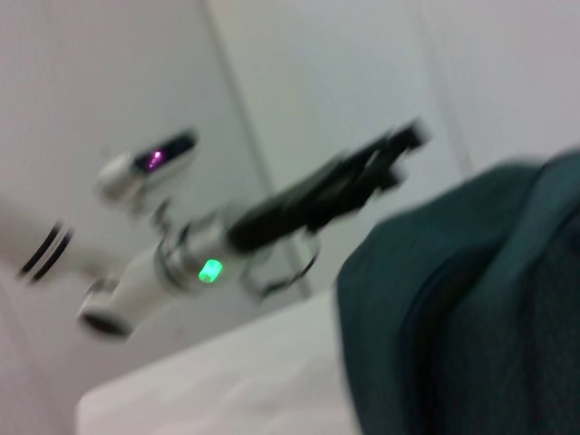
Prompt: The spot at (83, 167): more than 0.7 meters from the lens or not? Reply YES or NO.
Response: YES.

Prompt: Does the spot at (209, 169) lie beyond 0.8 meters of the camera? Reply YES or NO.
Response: YES.

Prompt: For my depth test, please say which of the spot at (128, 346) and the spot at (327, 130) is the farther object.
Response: The spot at (128, 346), it's more distant.

